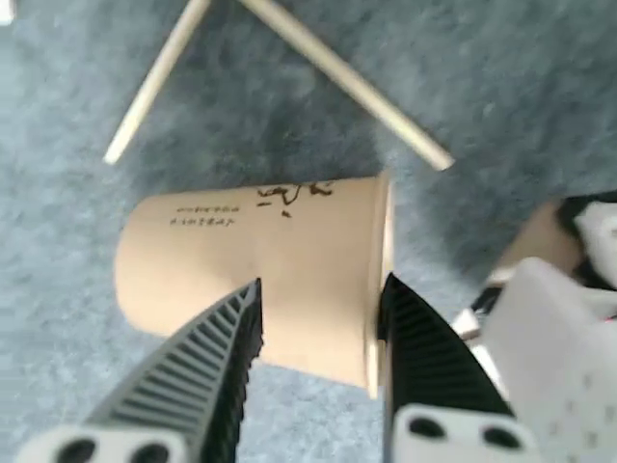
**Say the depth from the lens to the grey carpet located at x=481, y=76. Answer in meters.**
about 0.161 meters

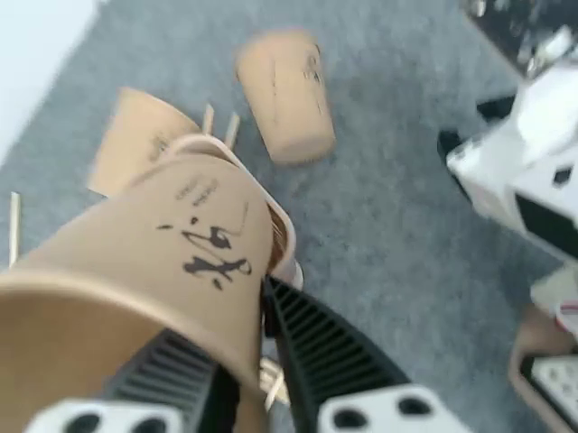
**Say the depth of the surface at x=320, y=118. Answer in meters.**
about 0.311 meters

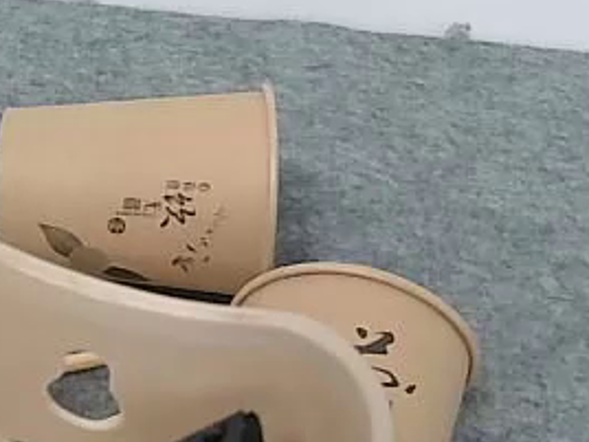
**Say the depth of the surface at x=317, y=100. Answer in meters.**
about 0.453 meters

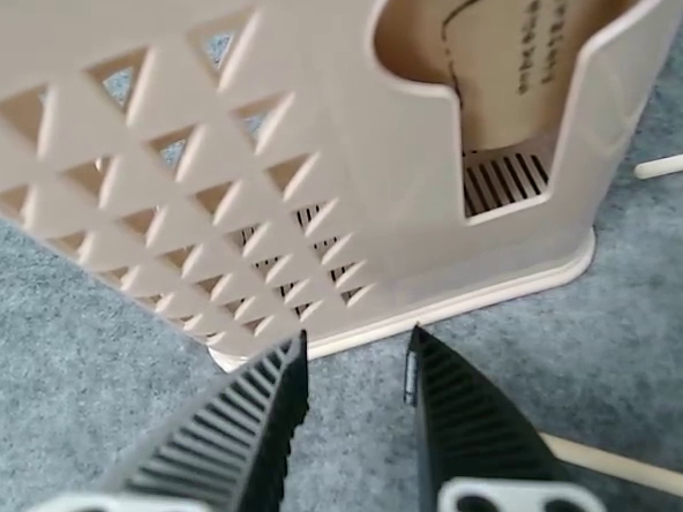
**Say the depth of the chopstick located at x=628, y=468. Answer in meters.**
about 0.146 meters

